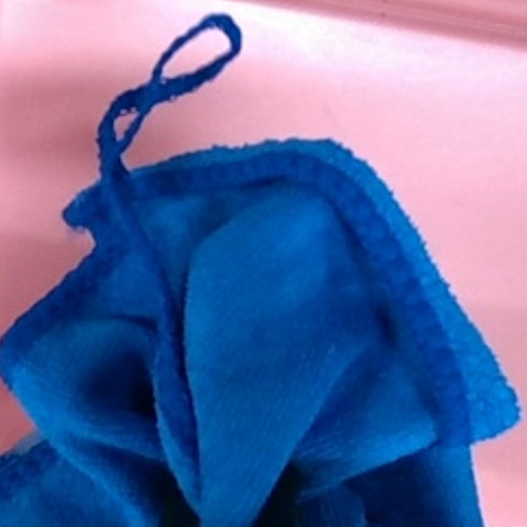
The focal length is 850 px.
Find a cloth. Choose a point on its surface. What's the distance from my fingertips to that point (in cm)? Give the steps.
Where the fingertips would meet: at (233, 512), depth: about 16.4 cm
Cloth: at (256, 320), depth: about 14.3 cm
Forward = object depth - fingertip depth = 14.3 - 16.4 = -2.1 cm
Right of the fingertips: about 0.5 cm
Down from the fingertips: about -4.0 cm
Distance = sqrt(forward^2 + right^2 + down^2) = sqrt((-2.1)^2 + 0.5^2 + (-4.0)^2) = 4.5 cm
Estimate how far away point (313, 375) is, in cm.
13.9
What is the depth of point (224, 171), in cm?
17.1
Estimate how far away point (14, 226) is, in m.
0.307
